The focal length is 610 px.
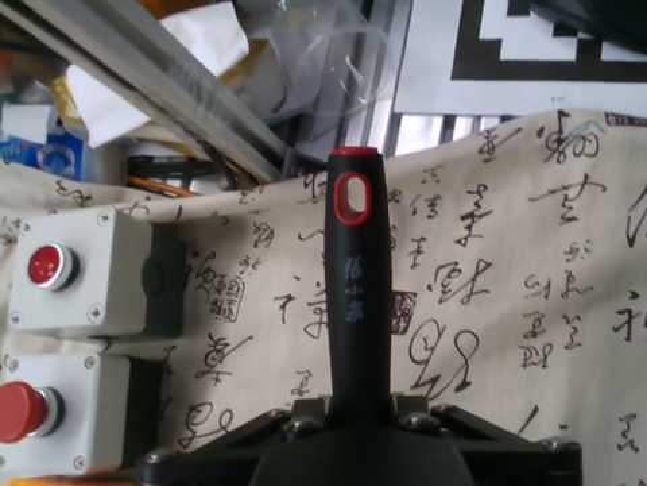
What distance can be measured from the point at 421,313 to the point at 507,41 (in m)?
0.20

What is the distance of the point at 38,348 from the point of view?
0.48 m

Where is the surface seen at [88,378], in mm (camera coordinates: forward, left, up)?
(391, 145, -84)

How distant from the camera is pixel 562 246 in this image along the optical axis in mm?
371

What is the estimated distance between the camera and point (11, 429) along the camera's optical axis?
0.37 meters

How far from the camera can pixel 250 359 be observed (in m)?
0.43

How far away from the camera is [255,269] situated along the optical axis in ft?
1.45

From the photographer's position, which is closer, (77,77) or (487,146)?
(487,146)

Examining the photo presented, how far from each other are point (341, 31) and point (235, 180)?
4.80 inches

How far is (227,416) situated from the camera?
422mm

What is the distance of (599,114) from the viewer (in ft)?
1.24

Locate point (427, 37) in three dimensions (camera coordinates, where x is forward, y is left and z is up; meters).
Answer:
(0.449, -0.078, 0.153)

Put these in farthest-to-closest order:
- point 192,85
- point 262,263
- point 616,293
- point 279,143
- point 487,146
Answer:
point 262,263 > point 279,143 > point 487,146 > point 616,293 > point 192,85

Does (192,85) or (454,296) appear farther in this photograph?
(454,296)

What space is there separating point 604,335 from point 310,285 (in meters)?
0.19

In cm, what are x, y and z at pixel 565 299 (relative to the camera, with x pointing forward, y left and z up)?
(35.9, -14.6, -3.4)

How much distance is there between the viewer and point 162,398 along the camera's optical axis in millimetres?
447

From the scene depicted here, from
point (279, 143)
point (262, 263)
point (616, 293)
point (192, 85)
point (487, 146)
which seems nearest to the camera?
point (192, 85)

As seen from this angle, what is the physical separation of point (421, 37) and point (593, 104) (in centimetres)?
13.6

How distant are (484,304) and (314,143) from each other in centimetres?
17.9

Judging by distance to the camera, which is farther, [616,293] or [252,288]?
[252,288]

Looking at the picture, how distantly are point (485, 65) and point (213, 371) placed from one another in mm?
290

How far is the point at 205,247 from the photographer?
1.527ft
